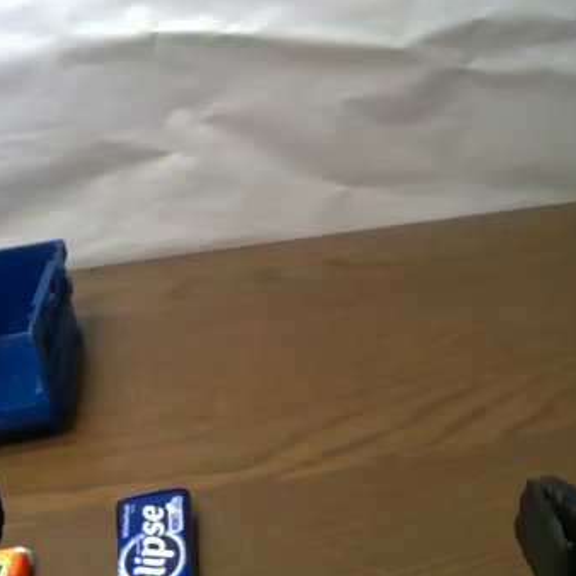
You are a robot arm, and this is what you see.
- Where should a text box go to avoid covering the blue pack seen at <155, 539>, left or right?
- right
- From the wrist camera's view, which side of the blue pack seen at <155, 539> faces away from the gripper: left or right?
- left
